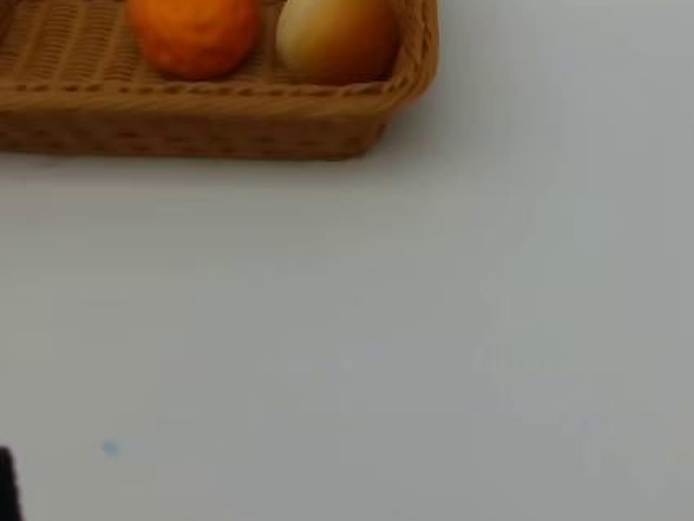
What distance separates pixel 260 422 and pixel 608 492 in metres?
0.15

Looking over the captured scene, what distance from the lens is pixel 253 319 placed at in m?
0.48

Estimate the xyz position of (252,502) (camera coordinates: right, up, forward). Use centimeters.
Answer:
(-3.9, -10.1, 41.6)

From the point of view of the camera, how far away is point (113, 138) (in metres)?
0.54

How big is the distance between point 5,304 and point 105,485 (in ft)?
0.40

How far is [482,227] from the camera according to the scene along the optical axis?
0.52 metres

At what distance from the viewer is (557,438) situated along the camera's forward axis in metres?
0.43

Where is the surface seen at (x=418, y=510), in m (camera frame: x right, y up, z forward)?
(0.030, -0.103, 0.411)

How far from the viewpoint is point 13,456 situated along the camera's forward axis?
0.43 m

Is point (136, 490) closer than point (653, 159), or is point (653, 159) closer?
point (136, 490)

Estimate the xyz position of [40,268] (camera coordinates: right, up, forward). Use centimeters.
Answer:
(-15.6, -0.4, 50.7)

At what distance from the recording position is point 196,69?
0.57 meters

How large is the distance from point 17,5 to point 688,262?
44.8 centimetres

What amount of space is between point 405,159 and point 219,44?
125mm

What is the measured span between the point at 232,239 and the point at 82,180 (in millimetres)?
98

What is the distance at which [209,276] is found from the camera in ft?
1.64

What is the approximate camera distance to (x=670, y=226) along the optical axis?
20.43 inches

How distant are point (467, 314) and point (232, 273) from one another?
0.12 metres

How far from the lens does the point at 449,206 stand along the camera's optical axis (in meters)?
0.53

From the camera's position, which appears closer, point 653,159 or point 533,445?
point 533,445

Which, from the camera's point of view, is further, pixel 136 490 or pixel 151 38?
pixel 151 38
